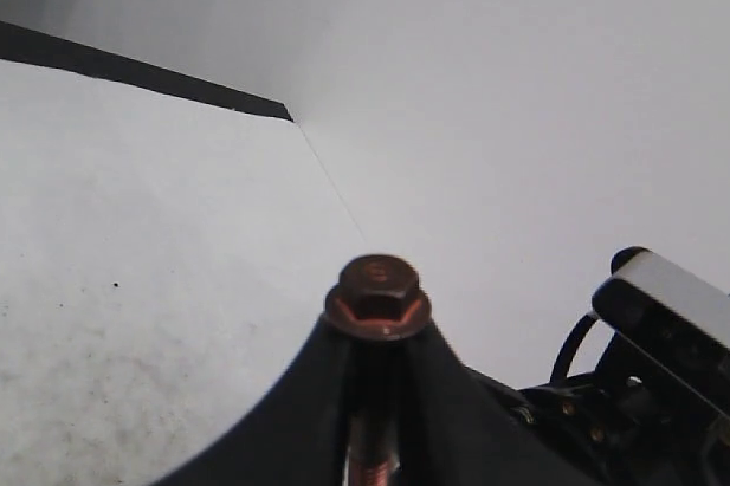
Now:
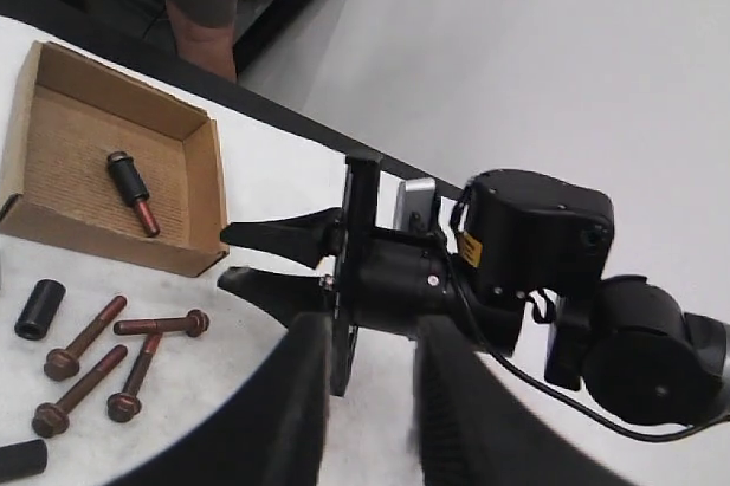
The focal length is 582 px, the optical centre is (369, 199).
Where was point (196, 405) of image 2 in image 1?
out of view
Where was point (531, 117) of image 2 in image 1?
[330, 9]
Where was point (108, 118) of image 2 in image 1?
out of view
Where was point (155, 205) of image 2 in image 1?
out of view
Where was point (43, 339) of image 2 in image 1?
out of view
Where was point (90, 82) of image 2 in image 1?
out of view
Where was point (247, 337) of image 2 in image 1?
[5, 391]
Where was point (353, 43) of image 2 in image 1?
out of view
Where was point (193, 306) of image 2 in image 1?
out of view
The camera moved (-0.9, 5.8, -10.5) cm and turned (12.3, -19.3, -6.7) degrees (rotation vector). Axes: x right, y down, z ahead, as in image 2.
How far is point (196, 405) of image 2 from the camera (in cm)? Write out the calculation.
Same point in image 1: out of view, so can't triangulate
Estimated depth ≈ 40.4 cm
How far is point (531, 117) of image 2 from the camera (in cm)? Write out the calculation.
Same point in image 1: (330, 9)
Lens distortion: small
With the camera's turn undone = (330, 9) rotated by (-12.3, 19.3, 6.7) degrees = (543, 145)
Shift in y = 145 - 117 = 28 px
Pixels from centre = 145 - 199 = -54 px
Depth = (focal length * move down - pixels from centre * move ahead) / shift = (582 * 5.8 - (-54) * (-10.5)) / 28 = (3375.6 - 567) / 28 = 2808.6 / 28 = 100.3 cm
